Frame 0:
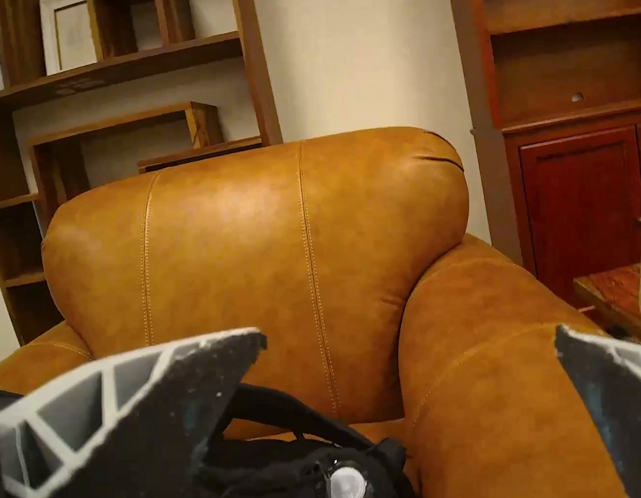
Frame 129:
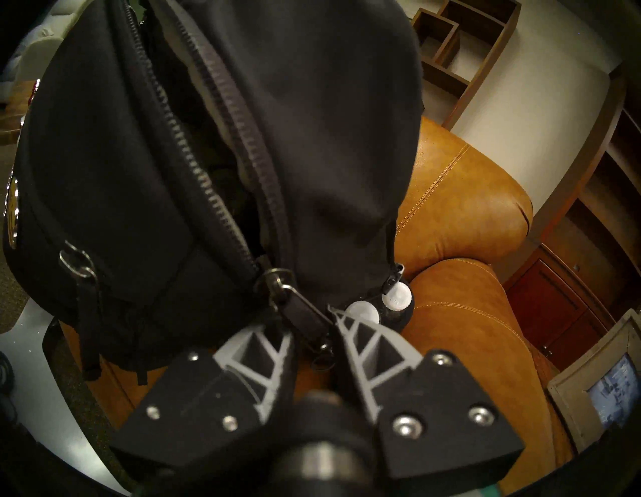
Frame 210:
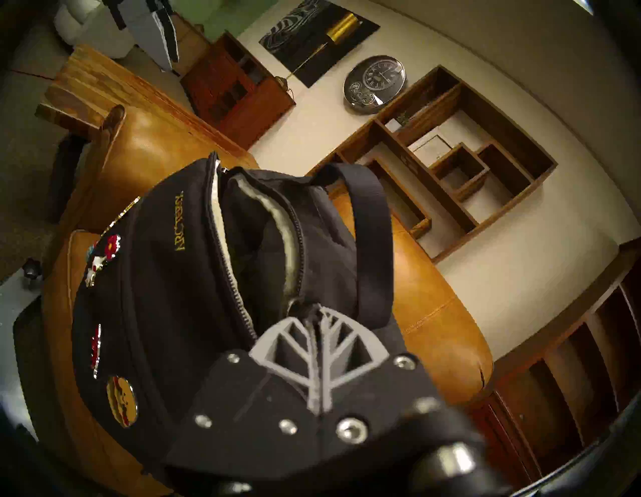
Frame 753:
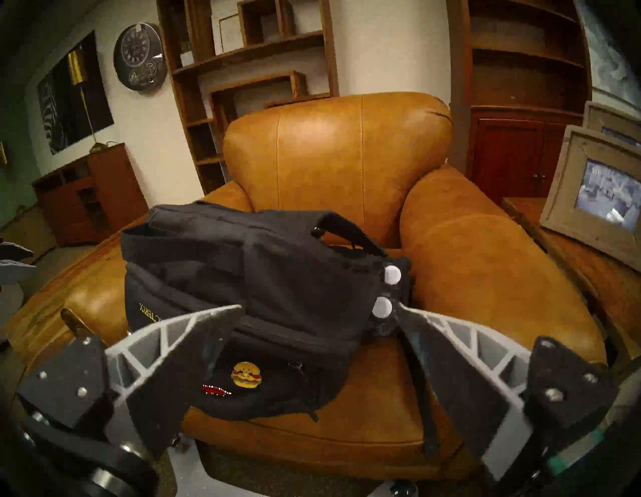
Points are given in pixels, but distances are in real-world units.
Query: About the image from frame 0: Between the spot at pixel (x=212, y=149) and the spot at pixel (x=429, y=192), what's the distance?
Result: Approximately 96 cm.
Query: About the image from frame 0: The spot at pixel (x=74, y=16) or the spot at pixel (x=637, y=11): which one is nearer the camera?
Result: It looks like the spot at pixel (x=637, y=11) is nearer.
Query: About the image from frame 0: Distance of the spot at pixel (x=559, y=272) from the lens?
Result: Around 150 cm.
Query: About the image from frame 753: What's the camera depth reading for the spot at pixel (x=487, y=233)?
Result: The spot at pixel (x=487, y=233) sits about 42 cm away.
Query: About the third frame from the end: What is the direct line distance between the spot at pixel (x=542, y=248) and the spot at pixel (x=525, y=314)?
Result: ~36 cm
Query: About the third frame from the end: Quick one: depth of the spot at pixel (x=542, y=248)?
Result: It's 102 cm away.
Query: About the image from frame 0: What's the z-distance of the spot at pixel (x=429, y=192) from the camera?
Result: Roughly 84 cm from the viewpoint.
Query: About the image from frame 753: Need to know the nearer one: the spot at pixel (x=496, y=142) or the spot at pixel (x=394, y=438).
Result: Closer: the spot at pixel (x=394, y=438)
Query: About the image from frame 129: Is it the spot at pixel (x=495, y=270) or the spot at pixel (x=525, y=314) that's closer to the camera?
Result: The spot at pixel (x=525, y=314), I think.
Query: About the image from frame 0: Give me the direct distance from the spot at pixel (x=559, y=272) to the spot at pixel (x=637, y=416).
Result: ~161 cm
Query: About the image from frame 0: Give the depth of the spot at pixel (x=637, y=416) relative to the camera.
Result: It's about 8 cm away.
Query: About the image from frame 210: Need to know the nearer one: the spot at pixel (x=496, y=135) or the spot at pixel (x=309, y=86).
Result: The spot at pixel (x=496, y=135), by the look of it.
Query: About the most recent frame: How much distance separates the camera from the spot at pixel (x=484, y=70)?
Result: 129 cm.
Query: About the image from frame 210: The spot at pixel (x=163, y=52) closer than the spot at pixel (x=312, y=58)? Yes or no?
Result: Yes
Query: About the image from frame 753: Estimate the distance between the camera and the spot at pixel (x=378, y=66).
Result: Its depth is about 146 cm.
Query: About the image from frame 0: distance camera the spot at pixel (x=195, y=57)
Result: About 167 cm.
